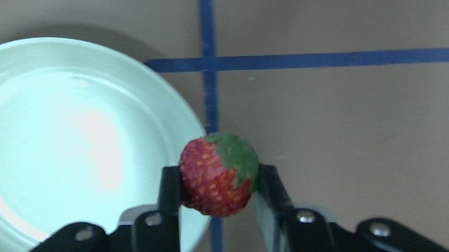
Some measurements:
narrower than 6 centimetres, the dark-red strawberry? (yes/no)
Yes
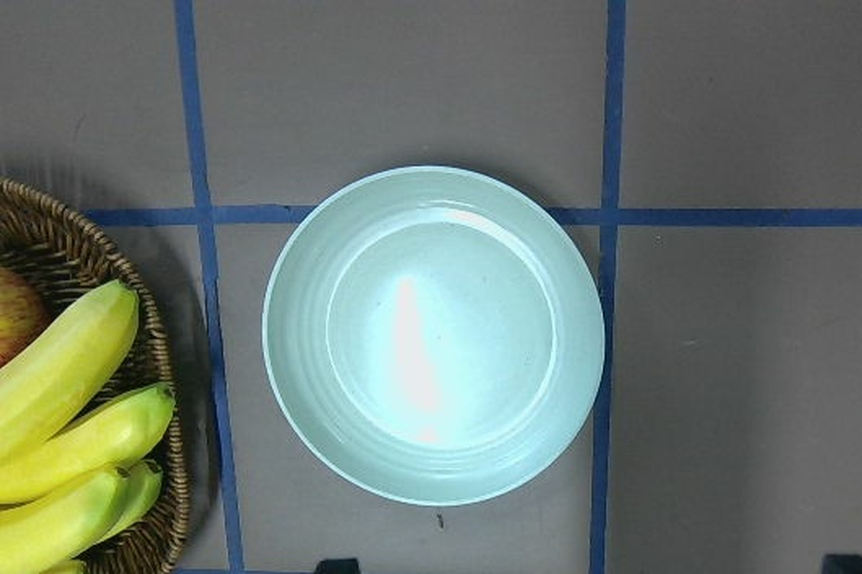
narrower than 12 centimetres, the plate? (yes/no)
No
